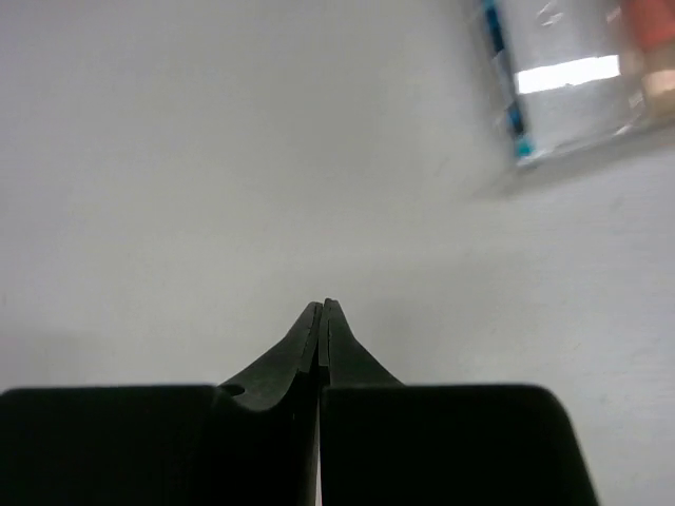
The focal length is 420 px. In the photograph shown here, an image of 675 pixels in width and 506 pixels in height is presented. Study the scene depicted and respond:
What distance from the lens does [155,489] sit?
2.9 centimetres

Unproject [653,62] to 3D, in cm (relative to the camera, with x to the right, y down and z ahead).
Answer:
(16.4, -10.1, 21.5)

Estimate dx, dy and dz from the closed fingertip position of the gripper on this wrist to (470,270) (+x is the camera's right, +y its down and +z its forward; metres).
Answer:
(0.088, -0.010, 0.112)

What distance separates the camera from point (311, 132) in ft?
0.91

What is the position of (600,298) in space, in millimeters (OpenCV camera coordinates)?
(154, 25, 243)

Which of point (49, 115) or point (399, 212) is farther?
point (49, 115)

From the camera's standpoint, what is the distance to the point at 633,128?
8.80 inches

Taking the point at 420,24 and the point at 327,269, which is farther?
the point at 327,269

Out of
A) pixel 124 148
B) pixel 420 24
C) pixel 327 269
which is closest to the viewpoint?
pixel 420 24

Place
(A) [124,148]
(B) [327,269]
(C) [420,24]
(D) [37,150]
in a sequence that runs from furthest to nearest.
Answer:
(D) [37,150] → (A) [124,148] → (B) [327,269] → (C) [420,24]

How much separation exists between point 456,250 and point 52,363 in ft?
1.24

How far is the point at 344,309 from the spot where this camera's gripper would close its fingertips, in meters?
0.14

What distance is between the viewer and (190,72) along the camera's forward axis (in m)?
0.29

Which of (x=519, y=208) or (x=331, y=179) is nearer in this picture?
(x=519, y=208)

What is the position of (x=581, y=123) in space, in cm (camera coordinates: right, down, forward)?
(13.5, -7.4, 23.0)

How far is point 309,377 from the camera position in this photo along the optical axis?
8.2cm

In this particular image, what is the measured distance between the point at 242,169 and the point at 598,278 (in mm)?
239

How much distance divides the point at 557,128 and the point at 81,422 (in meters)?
0.26

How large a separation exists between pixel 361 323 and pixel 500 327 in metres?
0.09

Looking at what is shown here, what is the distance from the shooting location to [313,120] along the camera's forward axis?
0.27 m

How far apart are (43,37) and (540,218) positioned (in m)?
0.39

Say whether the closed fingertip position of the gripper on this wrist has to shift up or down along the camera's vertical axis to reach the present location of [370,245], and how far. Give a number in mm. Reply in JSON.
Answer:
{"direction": "up", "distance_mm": 26}

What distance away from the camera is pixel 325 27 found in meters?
0.26

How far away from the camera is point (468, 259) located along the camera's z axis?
26.1cm

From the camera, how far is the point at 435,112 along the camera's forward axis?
0.25 m

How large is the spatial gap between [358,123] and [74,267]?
10.77 inches

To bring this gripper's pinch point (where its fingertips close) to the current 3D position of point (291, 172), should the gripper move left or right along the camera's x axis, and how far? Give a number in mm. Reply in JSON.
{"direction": "left", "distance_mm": 27}
